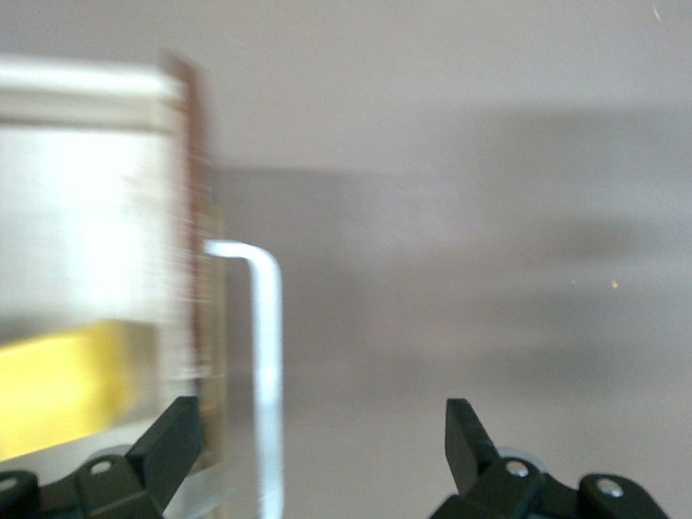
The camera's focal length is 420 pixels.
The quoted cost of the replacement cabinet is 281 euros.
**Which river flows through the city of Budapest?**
The Danube flows through the city of Budapest.

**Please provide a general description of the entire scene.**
The photograph shows a blurred, close view of a plain grey surface, with two black gripper fingers at the lower edge. On the left is a pale, open-looking structure with a brown edge, a curved bar attached to its side and a yellow object within its outline.

**The yellow block at <66, 390> further away than the handle at <268, 357>?**
No.

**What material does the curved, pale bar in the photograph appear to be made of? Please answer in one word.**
Metal

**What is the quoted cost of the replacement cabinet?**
The quoted cost of the replacement cabinet is 281 euros.

**Length of the straight line joining the spot at pixel <569, 147> and the yellow block at <66, 390> in mm? Roughly is fine.**
Approx. 447 millimetres.

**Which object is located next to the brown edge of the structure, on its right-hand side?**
A curved, pale bar resembling a handle is next to the brown edge.

**The spot at pixel <468, 165> or the spot at pixel <168, 477>, farther from camera?**
The spot at pixel <468, 165>.

